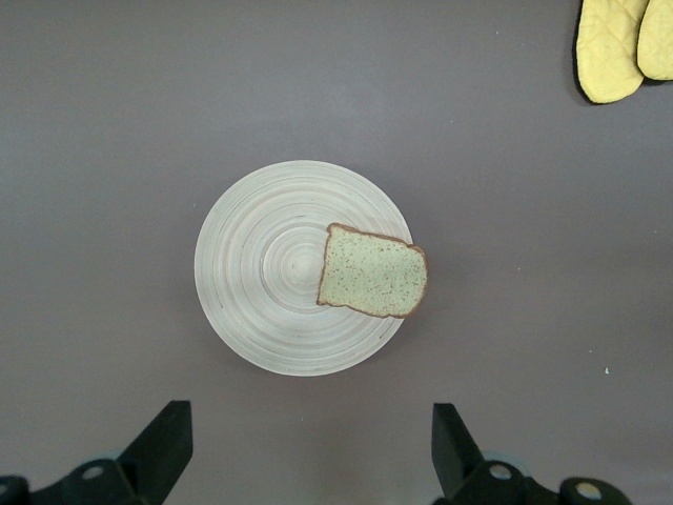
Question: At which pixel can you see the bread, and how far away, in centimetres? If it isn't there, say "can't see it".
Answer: (374, 276), 54 cm

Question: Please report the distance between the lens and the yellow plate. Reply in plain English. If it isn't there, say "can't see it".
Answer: can't see it

